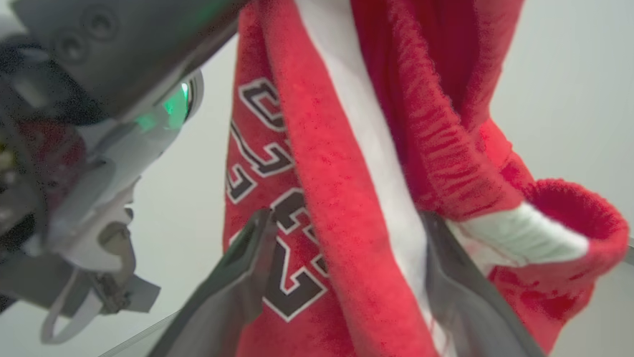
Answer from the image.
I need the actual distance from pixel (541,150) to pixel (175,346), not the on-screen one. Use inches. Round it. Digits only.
33
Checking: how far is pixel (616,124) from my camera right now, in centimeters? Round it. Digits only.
60
